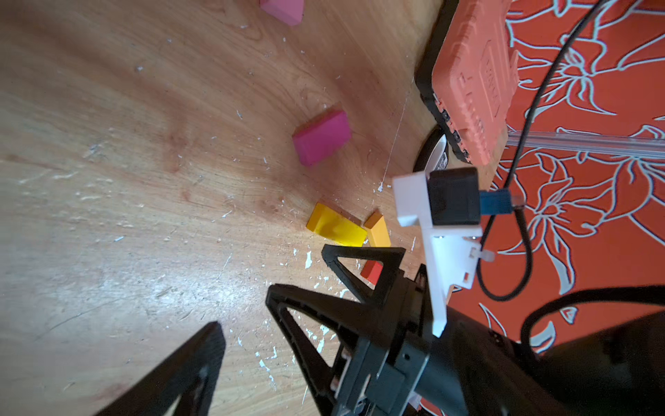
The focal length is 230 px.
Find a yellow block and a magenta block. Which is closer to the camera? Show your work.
Yellow block: pixel (326, 223), depth ≈ 25.8 cm
Magenta block: pixel (317, 142), depth ≈ 22.1 cm
Comparison: 22.1 < 25.8
Answer: magenta block
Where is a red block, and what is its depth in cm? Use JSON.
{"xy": [372, 267], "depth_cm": 34.1}
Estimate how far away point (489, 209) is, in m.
0.136
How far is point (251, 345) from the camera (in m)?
0.240
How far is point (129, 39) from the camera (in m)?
0.131
